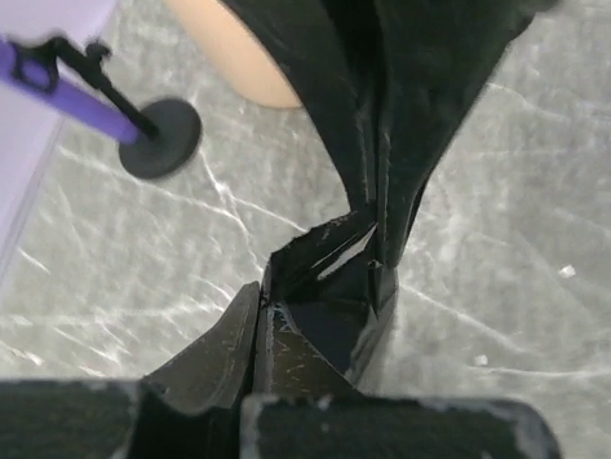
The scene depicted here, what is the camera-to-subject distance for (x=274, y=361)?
9.0 cm

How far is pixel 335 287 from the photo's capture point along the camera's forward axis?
155 millimetres

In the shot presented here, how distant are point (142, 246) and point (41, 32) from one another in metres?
0.36

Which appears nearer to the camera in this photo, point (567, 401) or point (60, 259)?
point (567, 401)

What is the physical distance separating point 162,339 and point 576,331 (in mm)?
394

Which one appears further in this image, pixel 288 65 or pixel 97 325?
pixel 97 325

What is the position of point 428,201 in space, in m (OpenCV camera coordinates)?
(0.120, -0.028, 0.502)

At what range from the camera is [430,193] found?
1.657 ft

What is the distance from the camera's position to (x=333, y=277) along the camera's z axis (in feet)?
0.50

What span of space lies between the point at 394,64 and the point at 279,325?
0.06 metres

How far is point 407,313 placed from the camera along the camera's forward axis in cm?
46.7

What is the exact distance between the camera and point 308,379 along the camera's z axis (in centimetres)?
8.2

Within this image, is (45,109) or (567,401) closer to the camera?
(567,401)

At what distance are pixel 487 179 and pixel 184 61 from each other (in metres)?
0.43

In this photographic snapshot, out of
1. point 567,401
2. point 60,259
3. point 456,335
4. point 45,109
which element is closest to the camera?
point 567,401

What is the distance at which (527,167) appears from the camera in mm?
486

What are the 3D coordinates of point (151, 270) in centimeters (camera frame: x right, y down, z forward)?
(-17.5, 4.7, 56.9)

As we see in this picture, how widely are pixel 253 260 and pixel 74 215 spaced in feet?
0.88

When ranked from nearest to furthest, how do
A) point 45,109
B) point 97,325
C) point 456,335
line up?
point 456,335
point 97,325
point 45,109

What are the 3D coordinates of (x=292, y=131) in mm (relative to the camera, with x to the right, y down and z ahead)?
(-15, -112, 583)

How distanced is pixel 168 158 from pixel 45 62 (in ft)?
0.59

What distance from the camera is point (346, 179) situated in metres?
0.13

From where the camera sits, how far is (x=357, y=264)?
0.16m
